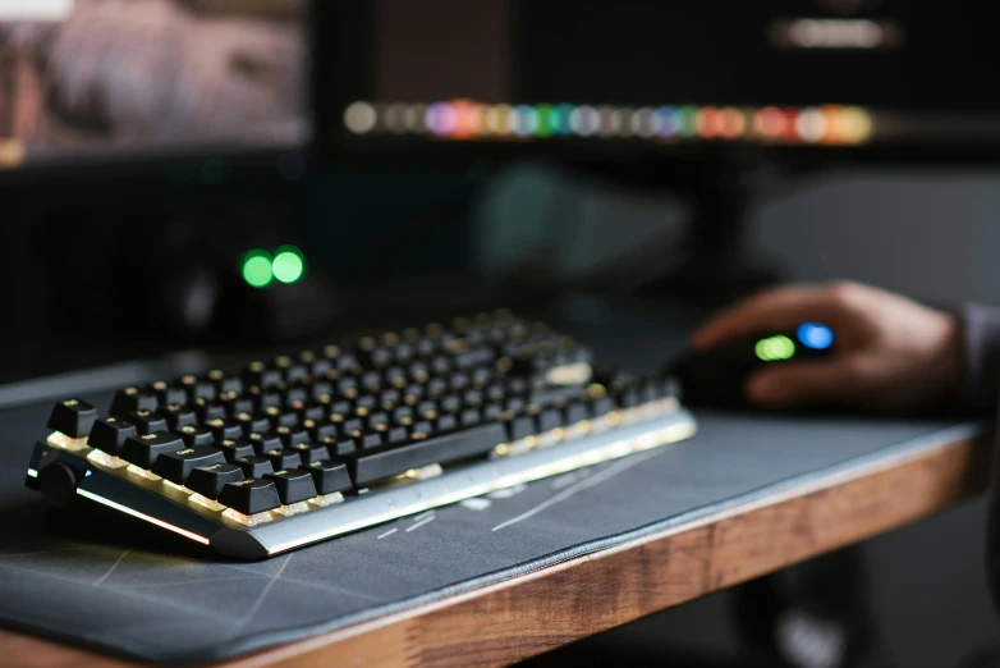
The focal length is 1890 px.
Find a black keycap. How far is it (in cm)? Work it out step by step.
Location: (423, 453)
Opposite edges: (349, 470), (504, 434)
Size in pixels = √((504 − 349)² + (470 − 434)²) = 159 px
True size ≈ 7.4 cm
Depth = focal length × true size ÷ size in pixels = 1890 × 7.4 ÷ 159 = 88.0 cm
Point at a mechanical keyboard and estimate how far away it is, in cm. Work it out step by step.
Location: (353, 434)
Opposite edges: (26, 480), (675, 388)
Size in pixels = √((675 − 26)² + (480 − 388)²) = 655 px
True size ≈ 30.8 cm
Depth = focal length × true size ÷ size in pixels = 1890 × 30.8 ÷ 655 = 88.9 cm
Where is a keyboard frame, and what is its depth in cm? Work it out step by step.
Location: (374, 498)
Opposite edges: (26, 483), (696, 426)
Size in pixels = √((696 − 26)² + (483 − 426)²) = 672 px
True size ≈ 29.9 cm
Depth = focal length × true size ÷ size in pixels = 1890 × 29.9 ÷ 672 = 84.1 cm
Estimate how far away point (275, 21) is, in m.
1.262
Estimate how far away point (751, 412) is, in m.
1.058
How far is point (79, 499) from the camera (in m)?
0.819
